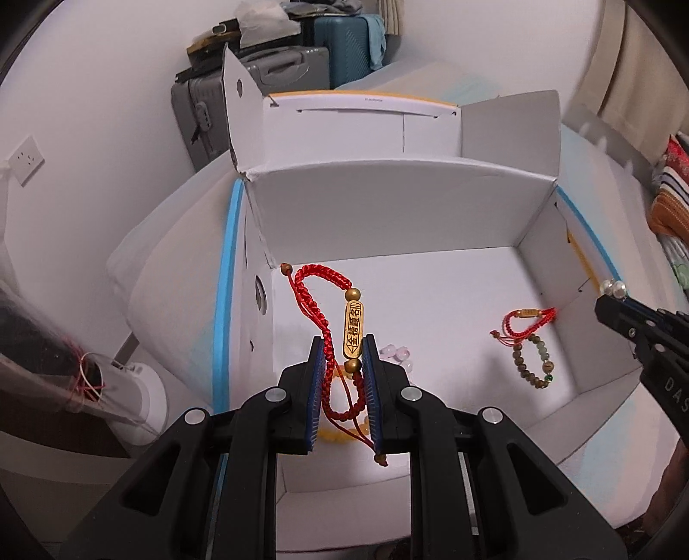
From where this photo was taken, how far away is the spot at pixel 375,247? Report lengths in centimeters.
The depth is 27.6 centimeters.
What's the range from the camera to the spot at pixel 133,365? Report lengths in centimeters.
Roughly 67.3 centimeters from the viewpoint.
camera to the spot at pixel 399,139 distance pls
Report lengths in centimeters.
38.8 centimeters or so.
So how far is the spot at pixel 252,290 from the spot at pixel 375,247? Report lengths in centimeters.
That's roughly 14.2 centimeters.
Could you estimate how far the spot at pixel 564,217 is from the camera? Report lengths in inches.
The depth is 8.4 inches.
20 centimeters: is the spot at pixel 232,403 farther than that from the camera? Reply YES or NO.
NO
